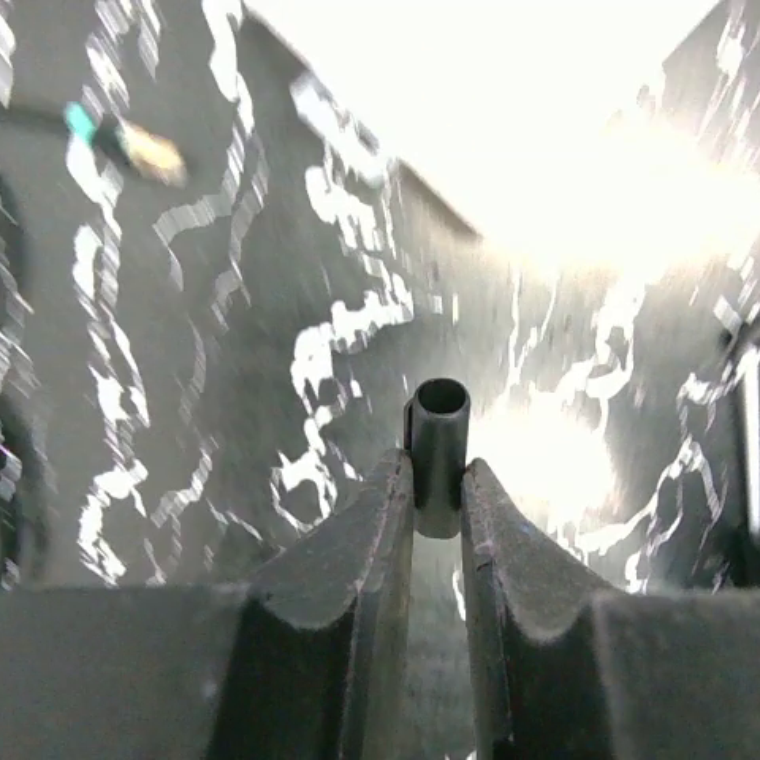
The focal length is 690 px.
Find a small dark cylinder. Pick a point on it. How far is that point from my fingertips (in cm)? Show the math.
Where the fingertips would meet: at (435, 468), depth: about 14.9 cm
Small dark cylinder: at (437, 407), depth: about 13.5 cm
Forward = object depth - fingertip depth = 13.5 - 14.9 = -1.4 cm
Right of the fingertips: about 0.1 cm
Down from the fingertips: about -1.4 cm
Straight-line distance = sqrt(forward^2 + right^2 + down^2) = sqrt((-1.4)^2 + 0.1^2 + (-1.4)^2) = 2.0 cm
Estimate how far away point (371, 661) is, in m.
0.070
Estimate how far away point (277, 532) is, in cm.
31.6
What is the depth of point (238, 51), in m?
0.281
